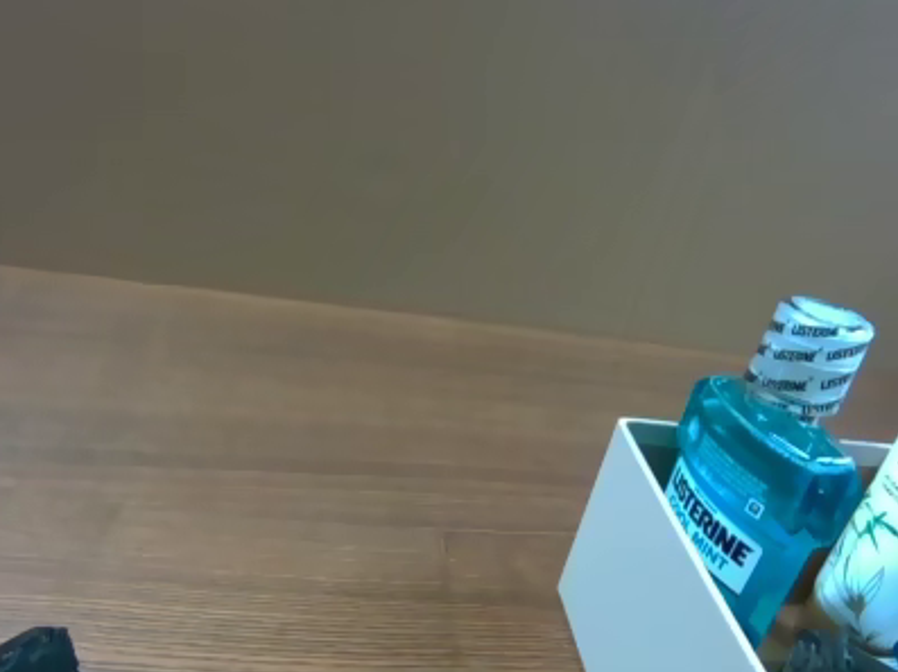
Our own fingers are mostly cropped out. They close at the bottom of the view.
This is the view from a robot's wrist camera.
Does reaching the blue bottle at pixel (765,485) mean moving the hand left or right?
Right.
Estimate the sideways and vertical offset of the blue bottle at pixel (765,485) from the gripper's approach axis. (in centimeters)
Right: 11.4 cm; down: 6.3 cm.
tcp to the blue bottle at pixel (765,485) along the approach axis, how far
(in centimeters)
14.3 cm.
